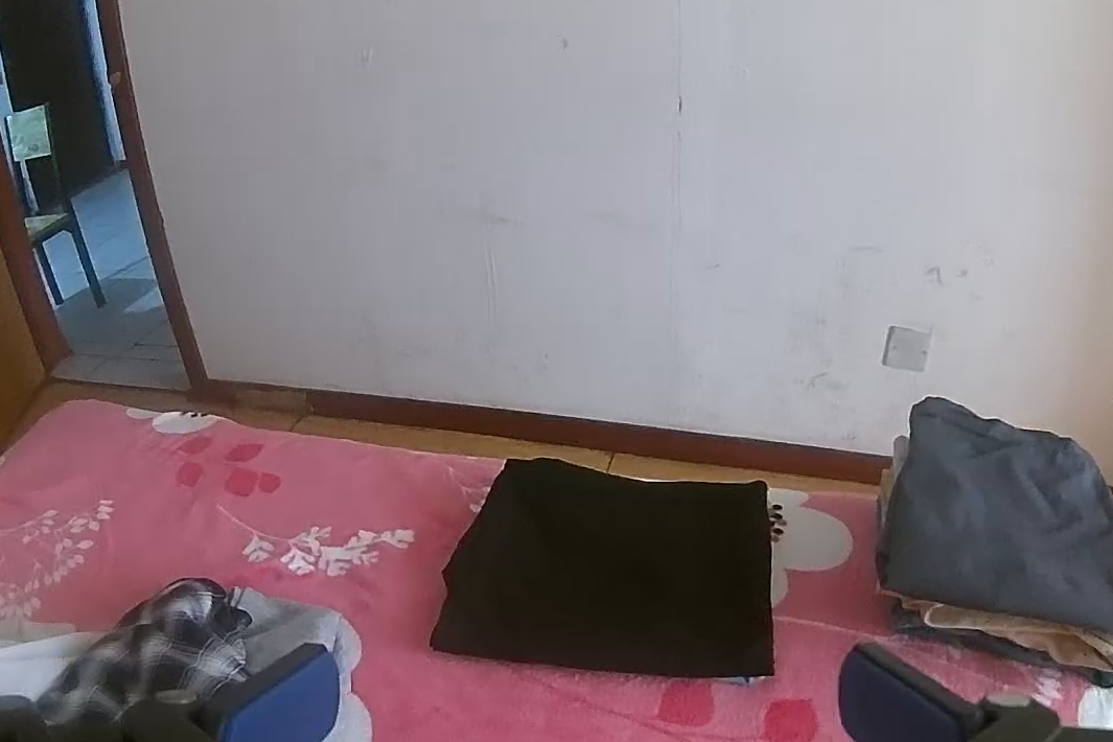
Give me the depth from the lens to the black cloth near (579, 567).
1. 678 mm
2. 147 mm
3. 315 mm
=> 1
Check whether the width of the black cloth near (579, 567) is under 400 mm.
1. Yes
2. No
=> 1
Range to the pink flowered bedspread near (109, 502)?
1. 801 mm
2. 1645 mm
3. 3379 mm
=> 1
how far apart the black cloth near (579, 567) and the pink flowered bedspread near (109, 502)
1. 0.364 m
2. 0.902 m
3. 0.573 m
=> 3
